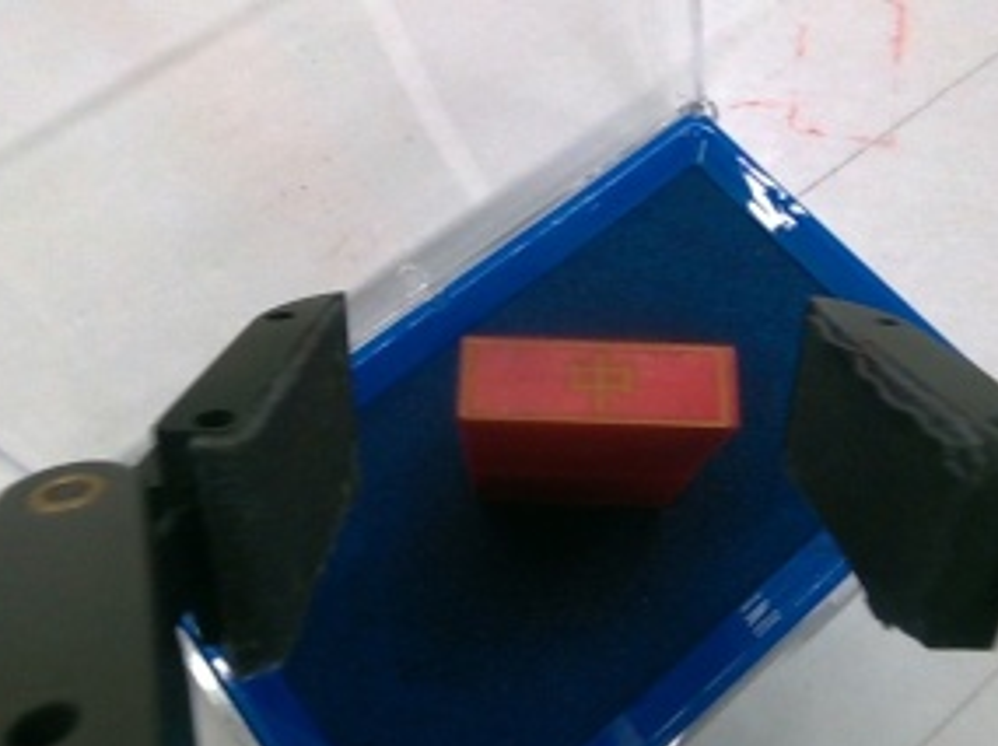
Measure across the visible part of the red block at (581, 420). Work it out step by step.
Real size ≈ 3.2 cm
Endpoints: (456, 415), (736, 427)
Size in pixels = √((736 − 456)² + (427 − 415)²) = 280 px
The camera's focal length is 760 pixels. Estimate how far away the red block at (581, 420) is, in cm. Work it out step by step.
Depth = focal length × real size / size in pixels = 760 × 3.2 / 280 = 8.7 cm
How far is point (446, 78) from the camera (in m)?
0.173
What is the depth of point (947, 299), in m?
0.156
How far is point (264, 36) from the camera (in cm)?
17.7
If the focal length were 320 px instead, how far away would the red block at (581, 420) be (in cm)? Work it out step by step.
Depth = focal length × real size / size in pixels = 320 × 3.2 / 280 = 3.7 cm
